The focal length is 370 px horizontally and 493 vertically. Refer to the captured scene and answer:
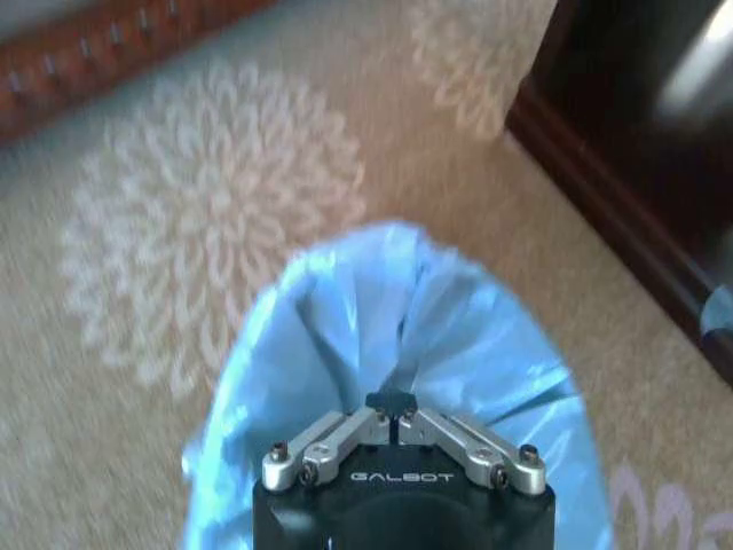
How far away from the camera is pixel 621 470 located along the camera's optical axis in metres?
0.456

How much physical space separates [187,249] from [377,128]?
0.329 m

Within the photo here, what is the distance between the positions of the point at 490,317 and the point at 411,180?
380 millimetres

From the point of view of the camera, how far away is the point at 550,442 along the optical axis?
215 mm

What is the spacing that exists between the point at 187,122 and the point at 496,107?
52.6 centimetres

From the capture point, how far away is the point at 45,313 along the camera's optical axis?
0.486 metres

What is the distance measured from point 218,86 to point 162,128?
0.352 feet

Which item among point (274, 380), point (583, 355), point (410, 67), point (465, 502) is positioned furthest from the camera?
point (410, 67)

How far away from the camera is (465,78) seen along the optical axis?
2.234 ft

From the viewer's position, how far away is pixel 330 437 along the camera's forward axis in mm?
143

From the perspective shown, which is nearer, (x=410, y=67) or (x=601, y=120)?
(x=601, y=120)

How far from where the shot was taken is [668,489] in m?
0.452

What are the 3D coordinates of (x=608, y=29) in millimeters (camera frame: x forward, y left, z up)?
(467, -295, 235)

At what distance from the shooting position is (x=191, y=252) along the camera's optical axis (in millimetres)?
530

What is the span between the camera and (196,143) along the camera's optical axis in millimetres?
595

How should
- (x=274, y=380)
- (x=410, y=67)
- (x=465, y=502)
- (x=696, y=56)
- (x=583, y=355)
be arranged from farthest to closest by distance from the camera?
(x=410, y=67), (x=583, y=355), (x=696, y=56), (x=274, y=380), (x=465, y=502)

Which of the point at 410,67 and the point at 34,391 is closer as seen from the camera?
the point at 34,391

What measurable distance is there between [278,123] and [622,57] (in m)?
0.493

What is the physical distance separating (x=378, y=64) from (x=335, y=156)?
0.179 metres

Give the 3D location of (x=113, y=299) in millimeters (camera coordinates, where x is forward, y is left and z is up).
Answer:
(498, 347, -20)

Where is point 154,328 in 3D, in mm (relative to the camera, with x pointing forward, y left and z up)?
(488, 287, -48)

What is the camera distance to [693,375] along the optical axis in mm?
506

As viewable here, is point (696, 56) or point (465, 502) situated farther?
point (696, 56)
